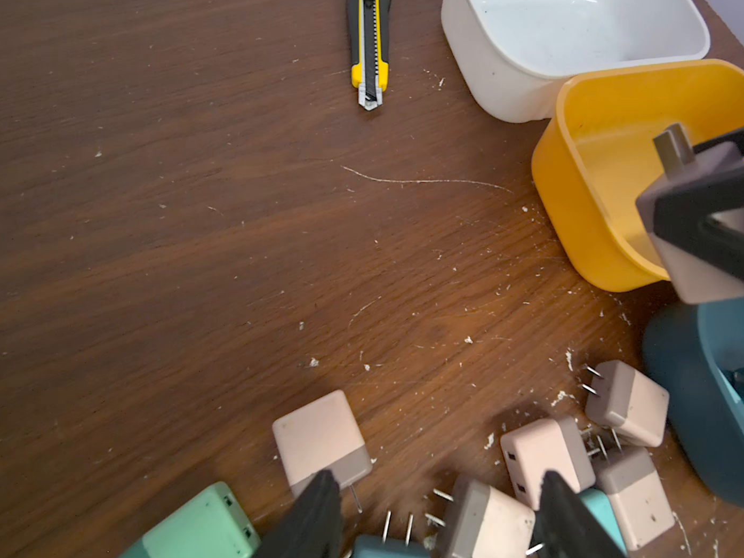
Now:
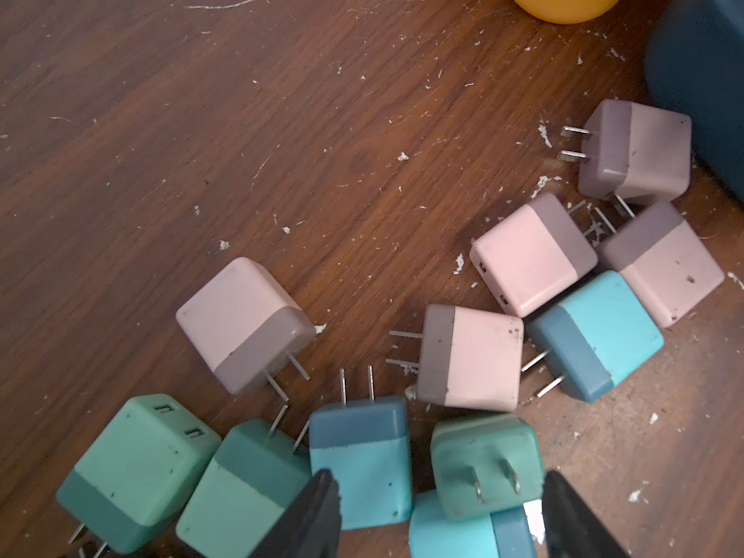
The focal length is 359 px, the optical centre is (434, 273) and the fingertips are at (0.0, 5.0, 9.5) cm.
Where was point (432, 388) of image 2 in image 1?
[462, 554]
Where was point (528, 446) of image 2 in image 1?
out of view
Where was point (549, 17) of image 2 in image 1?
[589, 280]
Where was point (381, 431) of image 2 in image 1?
out of view
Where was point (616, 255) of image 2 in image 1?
[609, 483]
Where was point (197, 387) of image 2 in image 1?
[252, 483]
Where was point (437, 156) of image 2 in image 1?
[493, 348]
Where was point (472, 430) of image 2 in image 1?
out of view
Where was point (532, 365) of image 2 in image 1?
[532, 551]
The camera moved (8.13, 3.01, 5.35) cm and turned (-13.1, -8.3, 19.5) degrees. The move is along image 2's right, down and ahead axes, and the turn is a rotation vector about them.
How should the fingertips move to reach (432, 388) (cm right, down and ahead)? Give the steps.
Match in image 1: (462, 554)
Lens distortion: small
Without the rotation = (462, 554) rotated by (13.1, 8.3, -19.5) degrees = (579, 419)
Parallax in x = 579 - 432 = 147 px
Pixels from centre = 579 - 434 = 145 px
Depth = (focal length · move right - pixels from centre · move ahead) / parallax = (359 · 8.13 - 145 · 5.35) / 147 = (2918.67 - 775.75) / 147 = 2142.92 / 147 = 14.6 cm
Right of the camera ≈ -0.1 cm
Down from the camera ≈ 4.3 cm
From the fingertips = (right, down, depth) - fingertips = (-0.1, 4.3, 14.6) - (0.0, 5.0, 9.5) = (-0.1, -0.7, 5.1) cm
Between the fingers? no
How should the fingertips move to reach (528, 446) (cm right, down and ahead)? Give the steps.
Match in image 1: out of view, so can't triangulate
Depth by eye ≈ 13.5 cm
Right of the camera ≈ 3.5 cm
Down from the camera ≈ 6.0 cm
From the fingertips = (right, down, depth) - fingertips = (3.5, 6.0, 13.5) - (0.0, 5.0, 9.5) = (3.5, 1.0, 4.0) cm
Between the fingers? no
